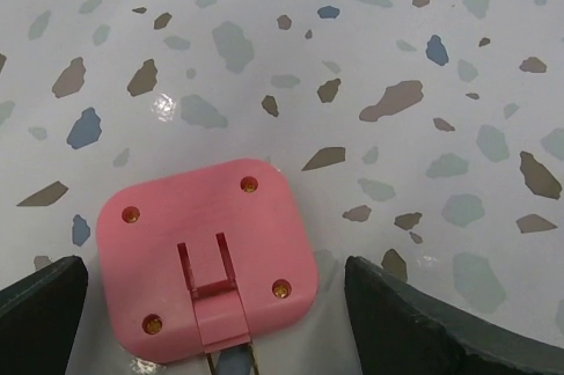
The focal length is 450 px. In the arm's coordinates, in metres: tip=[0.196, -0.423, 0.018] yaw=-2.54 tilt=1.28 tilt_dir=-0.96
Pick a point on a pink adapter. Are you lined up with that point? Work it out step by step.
Pink adapter: pixel (204, 250)
Going straight down, the gripper lands at: (214, 268)
Offset right in the picture ≈ -0.003 m
Offset up in the picture ≈ 0.003 m
Picture right, in the arm's axes = (cos(yaw), sin(yaw)) = (cos(-2.54), sin(-2.54)) = (-0.824, -0.566)
Picture up, in the arm's axes = (-sin(yaw), cos(yaw)) = (0.566, -0.824)
Move = offset right · picture right + offset up · picture up = -0.003 · (-0.824, -0.566) + 0.003 · (0.566, -0.824) = (0.004, -0.001) m
Goal = tip + move = (0.196, -0.423) + (0.004, -0.001) = (0.200, -0.424) m
Length of the move = √(0.004² + (-0.001)²) = 0.004 m
Lined up (within 0.02 m)? 0.004 < 0.02, so yes
